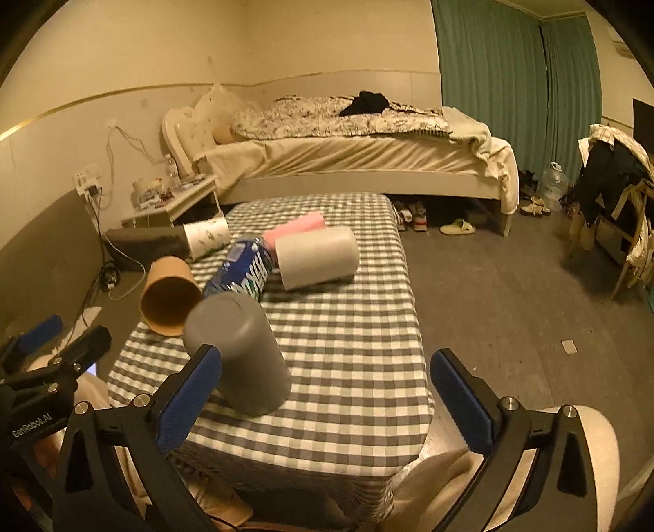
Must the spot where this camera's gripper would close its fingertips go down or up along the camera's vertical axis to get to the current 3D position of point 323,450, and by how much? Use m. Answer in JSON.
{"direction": "down", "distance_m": 0.108}

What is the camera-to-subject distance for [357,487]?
0.16 metres

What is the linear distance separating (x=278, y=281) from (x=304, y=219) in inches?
3.99

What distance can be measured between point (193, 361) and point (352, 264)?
0.25 meters

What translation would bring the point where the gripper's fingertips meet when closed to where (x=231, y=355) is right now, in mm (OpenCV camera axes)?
(-63, 16, 21)

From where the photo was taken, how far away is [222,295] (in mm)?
184

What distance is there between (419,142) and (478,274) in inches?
28.88

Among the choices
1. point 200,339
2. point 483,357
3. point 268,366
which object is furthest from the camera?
point 483,357

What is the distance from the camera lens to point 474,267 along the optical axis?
1118 mm

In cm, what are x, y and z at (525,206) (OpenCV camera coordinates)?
(166.1, -56.9, 157.0)

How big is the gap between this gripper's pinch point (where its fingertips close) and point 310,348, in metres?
0.14

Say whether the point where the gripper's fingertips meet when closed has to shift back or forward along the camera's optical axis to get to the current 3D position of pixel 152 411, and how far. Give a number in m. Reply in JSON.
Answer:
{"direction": "back", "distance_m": 0.073}

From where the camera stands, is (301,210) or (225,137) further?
(225,137)

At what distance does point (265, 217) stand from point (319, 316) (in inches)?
12.93

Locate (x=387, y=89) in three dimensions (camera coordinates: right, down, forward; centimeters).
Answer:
(63.5, -194.0, 207.2)

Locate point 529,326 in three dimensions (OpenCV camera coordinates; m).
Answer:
(0.841, 0.214, 0.778)

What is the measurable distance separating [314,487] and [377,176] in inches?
51.87

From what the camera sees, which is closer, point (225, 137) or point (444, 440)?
point (444, 440)

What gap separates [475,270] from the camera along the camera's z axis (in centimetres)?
110.0

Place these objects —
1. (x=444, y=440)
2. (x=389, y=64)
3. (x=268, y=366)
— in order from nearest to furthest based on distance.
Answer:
1. (x=268, y=366)
2. (x=444, y=440)
3. (x=389, y=64)

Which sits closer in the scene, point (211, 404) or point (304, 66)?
point (211, 404)

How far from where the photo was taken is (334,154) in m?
1.23

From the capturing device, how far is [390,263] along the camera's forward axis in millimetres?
365

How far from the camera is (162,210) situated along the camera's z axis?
0.91 metres

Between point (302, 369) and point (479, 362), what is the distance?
75.5 cm

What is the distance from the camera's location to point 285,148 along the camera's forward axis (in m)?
1.25

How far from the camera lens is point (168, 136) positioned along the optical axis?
1.12 m
